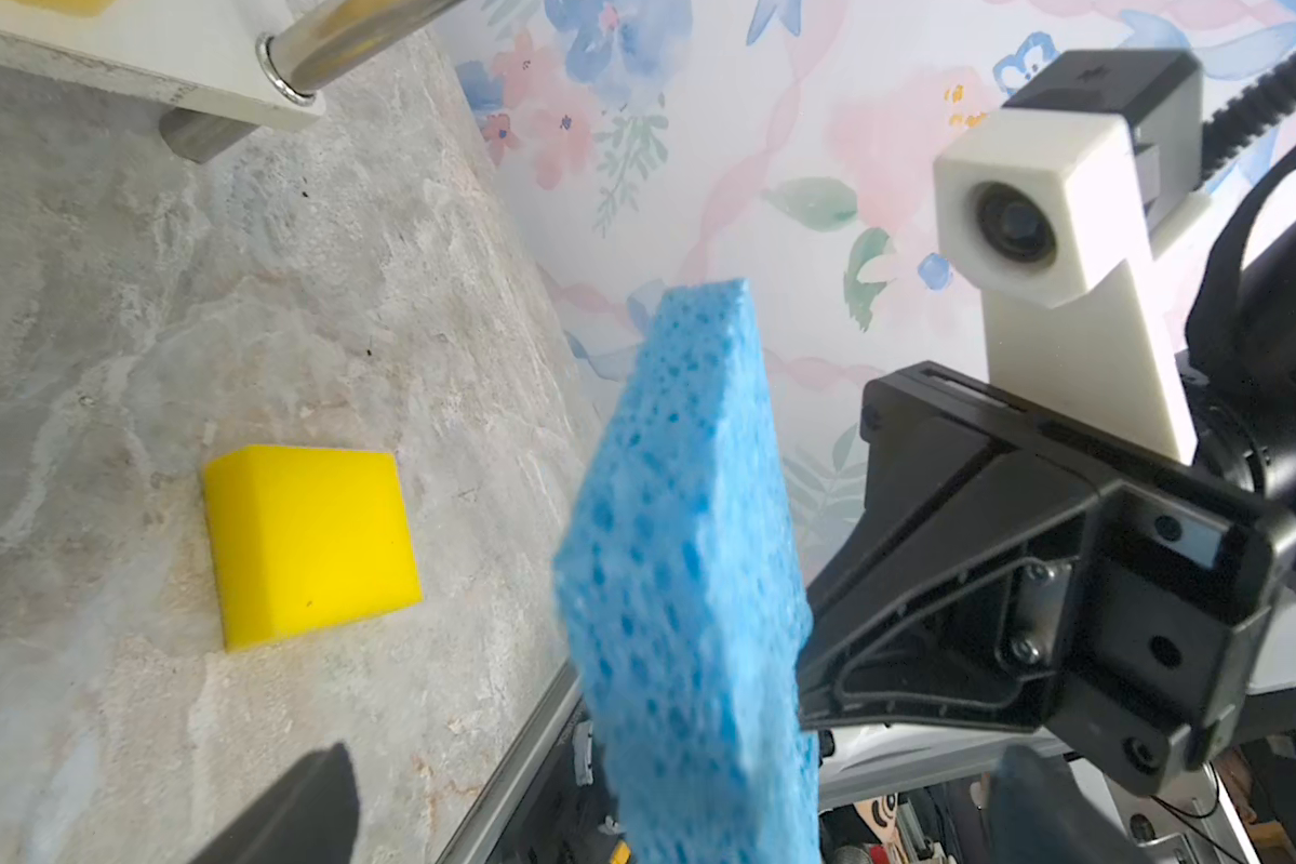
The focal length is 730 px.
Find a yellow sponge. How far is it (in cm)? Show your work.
Pixel: (302, 508)
Endpoints: (213, 553), (404, 515)
Apparent size = √((404 − 213)² + (553 − 515)²) = 195 px
Actual size ≈ 8.1 cm
Depth = focal length × actual size / apparent size = 730 × 8.1 / 195 = 30.3 cm
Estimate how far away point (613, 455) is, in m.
0.08
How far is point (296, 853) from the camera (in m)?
0.08
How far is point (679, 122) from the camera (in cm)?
69.8
